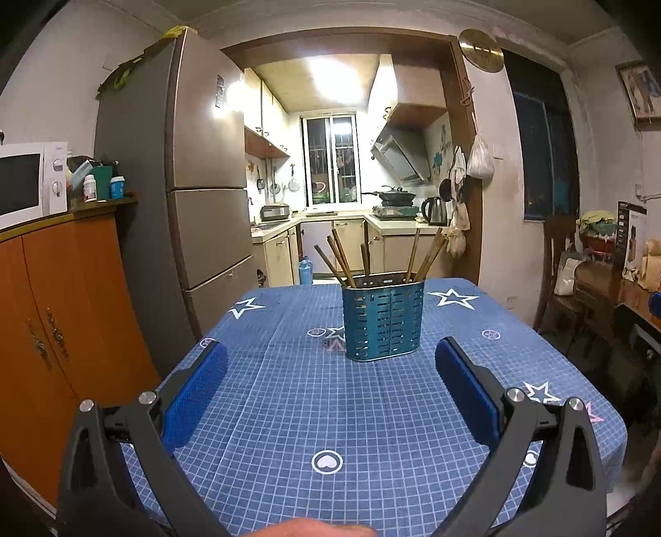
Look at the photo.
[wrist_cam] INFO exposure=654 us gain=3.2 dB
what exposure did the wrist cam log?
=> The wrist cam logged an exposure of 654 us.
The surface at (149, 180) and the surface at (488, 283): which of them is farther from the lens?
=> The surface at (488, 283)
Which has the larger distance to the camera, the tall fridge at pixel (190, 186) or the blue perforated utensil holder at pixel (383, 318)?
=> The tall fridge
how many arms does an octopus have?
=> An octopus has eight arms.
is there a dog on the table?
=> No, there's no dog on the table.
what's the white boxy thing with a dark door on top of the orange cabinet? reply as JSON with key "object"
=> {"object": "microwave"}
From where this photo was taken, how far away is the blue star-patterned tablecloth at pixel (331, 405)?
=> About 342 mm
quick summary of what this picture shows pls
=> A gripper is over a table with a blue checked, star-patterned cloth and a basket of wooden sticks, with a fridge on the left and a small kitchen behind.
